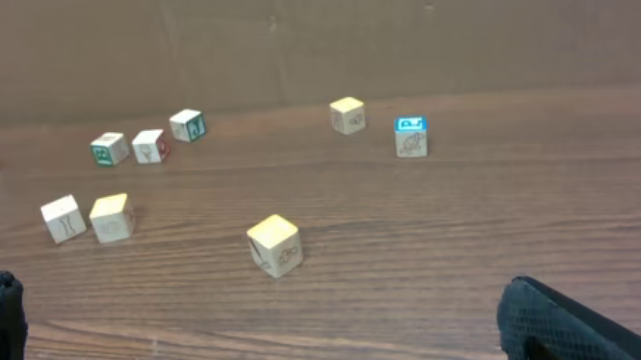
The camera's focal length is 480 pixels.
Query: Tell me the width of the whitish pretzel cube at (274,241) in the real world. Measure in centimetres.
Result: 4.0 cm or so.
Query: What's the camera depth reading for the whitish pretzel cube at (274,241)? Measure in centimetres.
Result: Around 35.1 cm.
